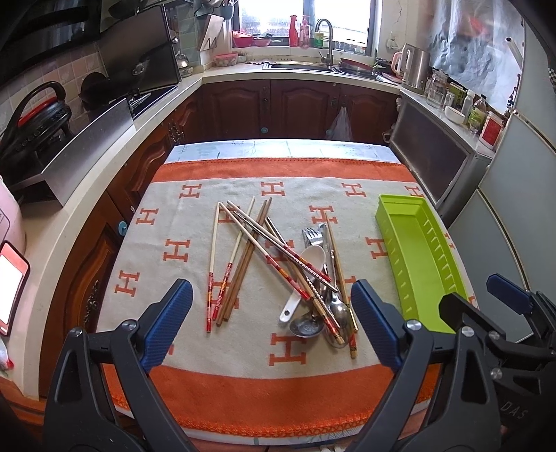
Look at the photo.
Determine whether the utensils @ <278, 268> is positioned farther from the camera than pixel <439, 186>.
no

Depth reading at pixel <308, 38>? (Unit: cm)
110.5 centimeters

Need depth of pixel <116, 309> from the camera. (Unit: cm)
25.3 centimeters

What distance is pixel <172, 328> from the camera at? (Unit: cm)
8.4 centimeters

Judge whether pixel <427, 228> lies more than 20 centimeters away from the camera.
yes

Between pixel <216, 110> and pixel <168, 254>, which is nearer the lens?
pixel <168, 254>

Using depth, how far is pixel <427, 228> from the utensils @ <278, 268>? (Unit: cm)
30.4 centimeters

